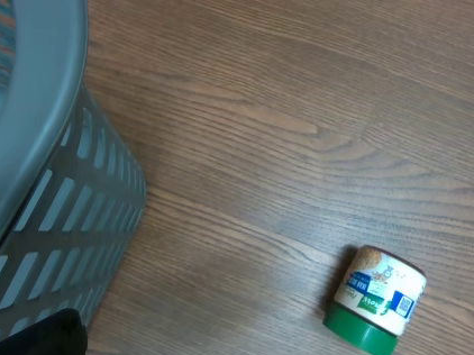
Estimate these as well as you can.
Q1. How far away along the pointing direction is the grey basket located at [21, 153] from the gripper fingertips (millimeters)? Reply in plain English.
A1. In the pointing direction, the distance still to close between the jaws and the grey basket is 22 millimetres.

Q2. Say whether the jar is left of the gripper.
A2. no

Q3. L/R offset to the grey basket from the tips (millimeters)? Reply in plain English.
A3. To line the gripper up with the grey basket, it needs to move 65 millimetres to the left.

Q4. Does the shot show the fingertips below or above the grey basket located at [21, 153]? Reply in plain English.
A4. The fingertips appear below the grey basket located at [21, 153] in the shot.

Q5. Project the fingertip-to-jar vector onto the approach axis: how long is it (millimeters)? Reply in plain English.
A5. Counting only the direction the gripper points, the jar is ahead of the jaw tips by 165 millimetres.

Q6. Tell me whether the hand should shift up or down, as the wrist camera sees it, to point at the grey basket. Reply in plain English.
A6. To be aimed dead at the grey basket, I should move in my camera view up.

